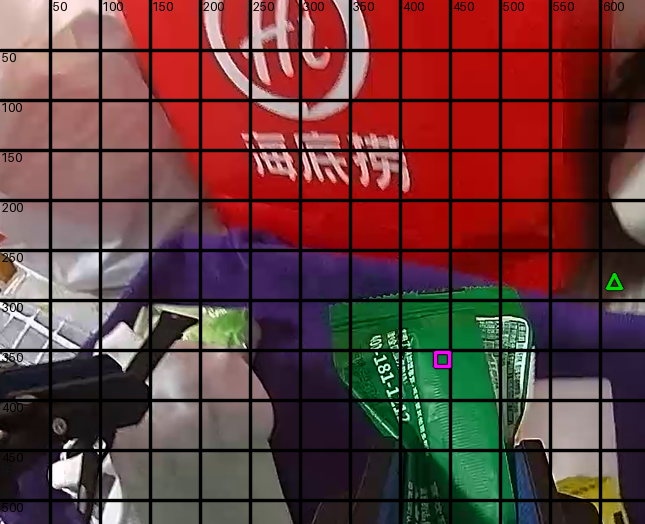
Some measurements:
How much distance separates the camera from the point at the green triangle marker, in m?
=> 0.252 metres
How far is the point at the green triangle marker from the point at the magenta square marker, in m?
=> 0.183 metres
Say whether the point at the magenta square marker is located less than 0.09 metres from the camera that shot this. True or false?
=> false
